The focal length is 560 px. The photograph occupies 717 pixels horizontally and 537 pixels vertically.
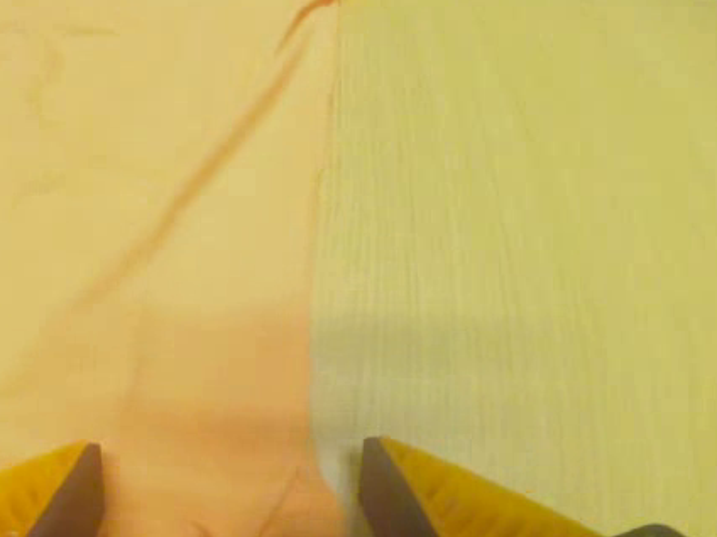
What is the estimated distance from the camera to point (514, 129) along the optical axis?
255 millimetres

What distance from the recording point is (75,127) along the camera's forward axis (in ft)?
0.712

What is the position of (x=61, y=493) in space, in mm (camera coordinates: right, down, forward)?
(-67, 64, 105)

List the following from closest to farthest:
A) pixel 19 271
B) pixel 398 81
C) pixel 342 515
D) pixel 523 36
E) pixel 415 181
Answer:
pixel 342 515 < pixel 19 271 < pixel 415 181 < pixel 398 81 < pixel 523 36

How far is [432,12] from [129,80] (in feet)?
0.644

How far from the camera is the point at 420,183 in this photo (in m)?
0.227

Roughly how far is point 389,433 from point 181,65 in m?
0.222

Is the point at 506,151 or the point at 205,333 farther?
the point at 506,151

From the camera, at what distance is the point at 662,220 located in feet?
0.777

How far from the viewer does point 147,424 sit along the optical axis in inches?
6.15

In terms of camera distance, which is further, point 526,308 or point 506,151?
point 506,151

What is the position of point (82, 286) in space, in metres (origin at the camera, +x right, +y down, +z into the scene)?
(-0.099, 0.009, 0.176)

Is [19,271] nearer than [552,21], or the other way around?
[19,271]

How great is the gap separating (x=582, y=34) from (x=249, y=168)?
269mm

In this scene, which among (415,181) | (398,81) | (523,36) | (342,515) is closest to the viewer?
(342,515)

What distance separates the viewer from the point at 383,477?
0.137 m

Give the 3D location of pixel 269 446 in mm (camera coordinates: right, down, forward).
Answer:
(-25, 64, 160)

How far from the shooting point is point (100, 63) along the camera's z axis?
245 millimetres

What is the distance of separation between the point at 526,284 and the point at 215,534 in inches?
5.89

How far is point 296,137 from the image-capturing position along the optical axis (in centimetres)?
23.1

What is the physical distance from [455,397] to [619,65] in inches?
10.89

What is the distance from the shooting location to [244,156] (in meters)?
0.221

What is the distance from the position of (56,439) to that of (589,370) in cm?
18.9
